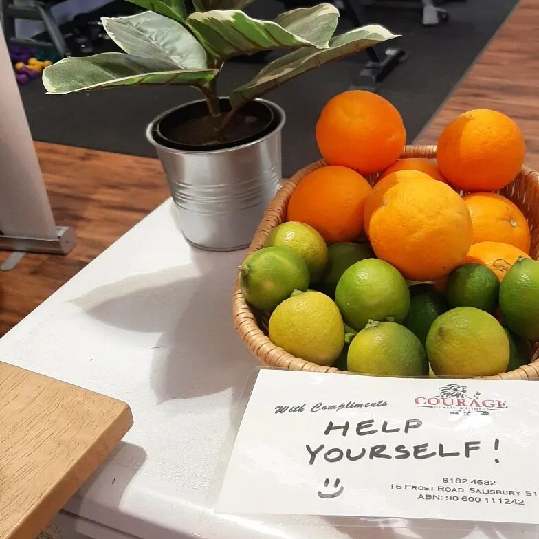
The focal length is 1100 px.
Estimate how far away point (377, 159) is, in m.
0.941
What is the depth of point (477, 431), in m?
0.737
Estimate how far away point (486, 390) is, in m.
0.759
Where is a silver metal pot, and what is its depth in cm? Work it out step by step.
Location: (221, 183)
Edge pixels: (183, 233), (282, 109)
Apparent size = √((282 − 183)² + (233 − 109)²) = 159 px
Real size ≈ 14.3 cm
Depth = focal length × real size ÷ apparent size = 1100 × 14.3 ÷ 159 = 98.9 cm
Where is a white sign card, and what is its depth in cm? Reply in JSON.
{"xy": [400, 449], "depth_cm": 72.9}
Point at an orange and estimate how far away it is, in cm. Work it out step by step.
Location: (421, 229)
Edge pixels: (383, 196), (461, 262)
Apparent size = √((461 − 383)² + (262 − 196)²) = 102 px
Real size ≈ 7.7 cm
Depth = focal length × real size ÷ apparent size = 1100 × 7.7 ÷ 102 = 83.0 cm
